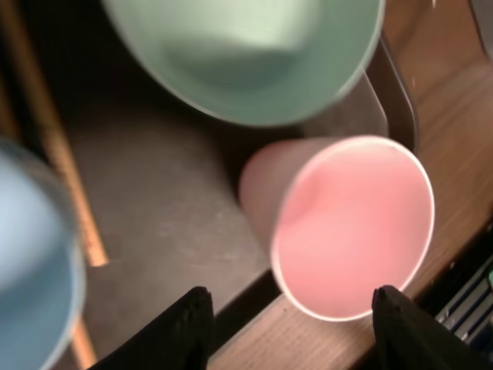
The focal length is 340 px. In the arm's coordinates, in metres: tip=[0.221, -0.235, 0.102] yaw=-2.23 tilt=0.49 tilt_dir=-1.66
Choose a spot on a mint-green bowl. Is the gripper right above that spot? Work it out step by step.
Mint-green bowl: pixel (261, 60)
Spot straight below the gripper: (210, 208)
Offset right in the picture ≈ 0.030 m
Offset up in the picture ≈ 0.084 m
Picture right, in the arm's axes = (cos(yaw), sin(yaw)) = (cos(-2.23), sin(-2.23)) = (-0.612, -0.790)
Picture up, in the arm's axes = (-sin(yaw), cos(yaw)) = (0.790, -0.612)
Move = offset right × picture right + offset up × picture up = 0.030 × (-0.612, -0.790) + 0.084 × (0.790, -0.612) = (0.048, -0.075) m
Goal = tip + move = (0.221, -0.235) + (0.048, -0.075) = (0.269, -0.310) m
Distance to move = √(0.048² + (-0.075)²) = 0.089 m
Lined up (within 0.02 m)? 0.089 ≥ 0.02, so no
